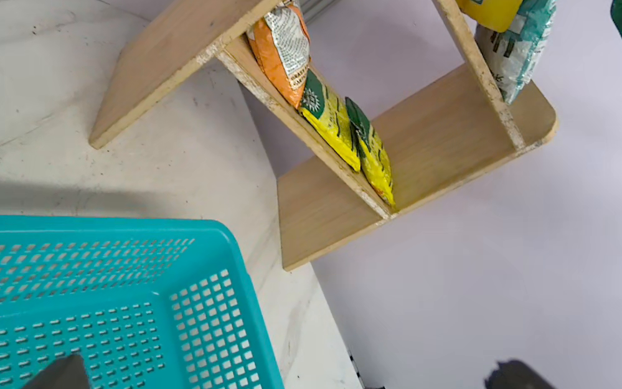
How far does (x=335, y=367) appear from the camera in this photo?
0.772 metres

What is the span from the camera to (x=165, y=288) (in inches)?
19.65

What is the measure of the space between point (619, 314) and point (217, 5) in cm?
73.1

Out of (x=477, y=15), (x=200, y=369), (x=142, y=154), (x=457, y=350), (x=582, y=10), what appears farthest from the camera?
(x=457, y=350)

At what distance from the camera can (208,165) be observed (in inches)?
27.50

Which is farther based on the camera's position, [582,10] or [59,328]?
[582,10]

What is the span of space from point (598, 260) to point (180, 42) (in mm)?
699

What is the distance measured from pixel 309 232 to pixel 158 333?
0.336 metres

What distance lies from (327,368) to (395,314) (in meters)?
0.185

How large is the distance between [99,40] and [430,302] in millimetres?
706

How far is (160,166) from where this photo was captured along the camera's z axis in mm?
596

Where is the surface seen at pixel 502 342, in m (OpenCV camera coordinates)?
(0.329, 0.234, 0.774)

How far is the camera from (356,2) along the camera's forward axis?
87.6 cm

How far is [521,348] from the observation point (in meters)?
0.761

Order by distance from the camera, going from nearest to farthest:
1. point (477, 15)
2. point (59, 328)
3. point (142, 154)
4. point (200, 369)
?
point (59, 328) → point (477, 15) → point (200, 369) → point (142, 154)

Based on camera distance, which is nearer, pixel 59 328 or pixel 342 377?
pixel 59 328

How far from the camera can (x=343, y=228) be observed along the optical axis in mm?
717

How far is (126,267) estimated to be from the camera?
42.1 cm

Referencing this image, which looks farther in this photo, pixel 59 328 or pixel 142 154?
pixel 142 154

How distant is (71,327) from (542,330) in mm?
704

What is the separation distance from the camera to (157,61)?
492 mm

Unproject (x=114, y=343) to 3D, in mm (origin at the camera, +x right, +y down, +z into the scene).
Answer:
(-198, 138, 432)

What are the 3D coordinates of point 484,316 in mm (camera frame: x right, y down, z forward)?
(303, 197, 784)
